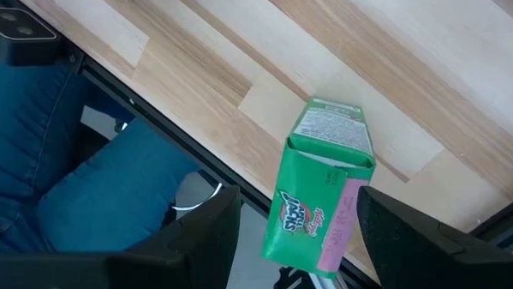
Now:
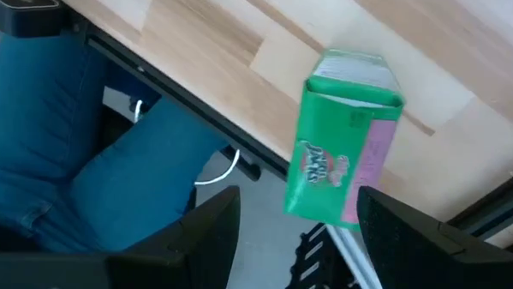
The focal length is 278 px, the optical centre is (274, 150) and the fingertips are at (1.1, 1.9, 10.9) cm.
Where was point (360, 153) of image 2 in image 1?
[335, 207]
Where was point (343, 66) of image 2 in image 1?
[323, 122]
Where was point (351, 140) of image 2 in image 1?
[327, 195]
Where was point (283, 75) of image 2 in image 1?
[270, 118]
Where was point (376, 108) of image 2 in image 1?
[350, 168]
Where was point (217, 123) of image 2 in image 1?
[202, 157]
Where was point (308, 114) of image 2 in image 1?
[288, 169]
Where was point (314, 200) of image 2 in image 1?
[292, 247]
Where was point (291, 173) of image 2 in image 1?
[270, 221]
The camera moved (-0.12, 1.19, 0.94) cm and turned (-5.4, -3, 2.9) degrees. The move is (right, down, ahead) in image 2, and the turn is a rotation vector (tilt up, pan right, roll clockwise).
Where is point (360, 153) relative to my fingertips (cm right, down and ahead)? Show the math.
Same point in image 1: (335, 207)
Lens distortion: small
With the camera's turn undone = (335, 207) rotated by (5.4, 3, -2.9) degrees = (352, 177)
Disparity in y = 177 - 153 = 24 px
Pixels from centre = 177 - 150 = 27 px
Depth = (focal length * move down - pixels from centre * move ahead) / disparity = (278 * 1.19 - 27 * 0.94) / 24 = (330.82 - 25.38) / 24 = 305.44 / 24 = 12.7 cm
Right of the camera = (x - centre x) * depth / focal length = (360 - 274) * 12.7 / 278 = 3.9 cm
Down from the camera = (y - centre y) * depth / focal length = (153 - 150) * 12.7 / 278 = 0.1 cm
From the fingertips = (right, down, depth) - fingertips = (3.9, 0.1, 12.7) - (1.1, 1.9, 10.9) = (2.8, -1.8, 1.8) cm
Between the fingers? no
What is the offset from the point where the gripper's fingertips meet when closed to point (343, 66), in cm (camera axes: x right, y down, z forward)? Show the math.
Same point in image 1: (323, 122)
Lens distortion: small
With the camera's turn undone = (323, 122) rotated by (5.4, 3, -2.9) degrees = (337, 92)
Disparity in y = 92 - 66 = 26 px
Pixels from centre = 92 - 150 = -58 px
Depth = (focal length * move down - pixels from centre * move ahead) / disparity = (278 * 1.19 - (-58) * 0.94) / 26 = (330.82 - (-54.52)) / 26 = 385.34 / 26 = 14.8 cm
Right of the camera = (x - centre x) * depth / focal length = (343 - 274) * 14.8 / 278 = 3.7 cm
Down from the camera = (y - centre y) * depth / focal length = (66 - 150) * 14.8 / 278 = -4.5 cm
From the fingertips = (right, down, depth) - fingertips = (3.7, -4.5, 14.8) - (1.1, 1.9, 10.9) = (2.6, -6.4, 3.9) cm
Between the fingers? no
